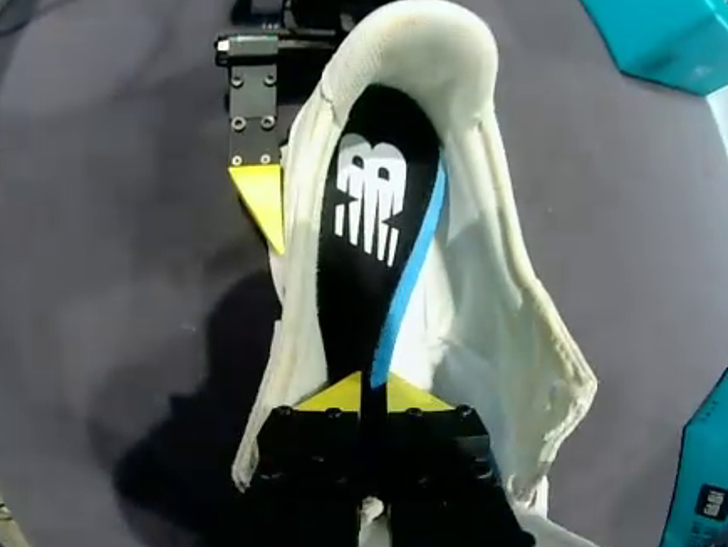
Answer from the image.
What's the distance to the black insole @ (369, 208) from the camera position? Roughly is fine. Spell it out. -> Six inches
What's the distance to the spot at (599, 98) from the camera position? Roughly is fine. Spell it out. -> Nine inches
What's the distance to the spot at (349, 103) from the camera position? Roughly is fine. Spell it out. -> Four inches
